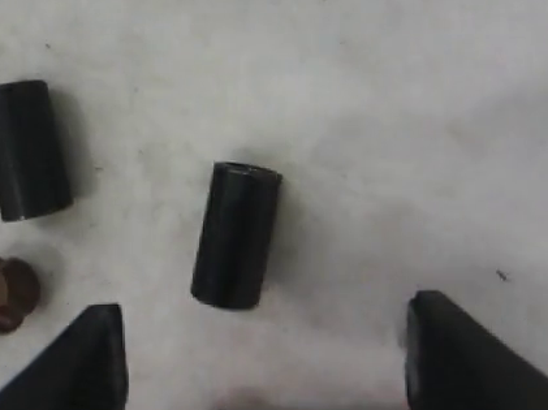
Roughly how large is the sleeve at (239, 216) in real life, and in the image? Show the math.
Actual span ≈ 3.5 cm
Endpoints: (221, 309), (250, 166)
Span in the image = sqrt((250 - 221)^2 + (309 - 166)^2) = 146 px
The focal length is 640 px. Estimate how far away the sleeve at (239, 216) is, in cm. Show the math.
Depth = focal length * actual span / span in the image = 640 * 3.5 / 146 = 15.3 cm
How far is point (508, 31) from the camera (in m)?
0.157
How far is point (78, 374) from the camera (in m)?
0.092
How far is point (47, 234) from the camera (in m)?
0.169
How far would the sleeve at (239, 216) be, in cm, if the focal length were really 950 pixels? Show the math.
Depth = focal length * actual span / span in the image = 950 * 3.5 / 146 = 22.8 cm
